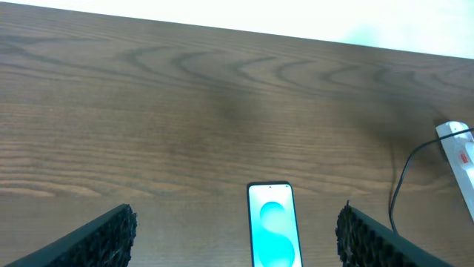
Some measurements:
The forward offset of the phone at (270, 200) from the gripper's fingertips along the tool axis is 23 centimetres.
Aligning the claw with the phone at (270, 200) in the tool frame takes 5 centimetres right and 20 centimetres down.
